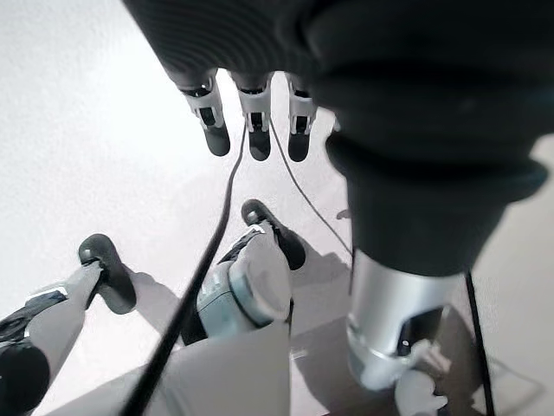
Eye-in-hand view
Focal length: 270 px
Give me the range from the camera to the point at 323,159.
Answer: 59.0 centimeters
From where this photo was taken, how far away is the point at 24,222?
Answer: 64.8 centimeters
Could you estimate how far the point at 91,262 is from the camera?
Answer: 61.4 centimeters
What is the direct line distance between the point at 463,330 and the point at 437,356?
Answer: 8.3 centimeters
Between the point at 157,164 and the point at 24,222, how far is it?
Answer: 36.0 centimeters
Is the point at 157,164 more than 100 centimeters from where the picture was taken?
Answer: no
Is the point at 437,356 less than 40 centimeters out from the lens?
Answer: no
How far is the point at 463,330 from where the picture was taken?
Answer: 60.5 centimeters
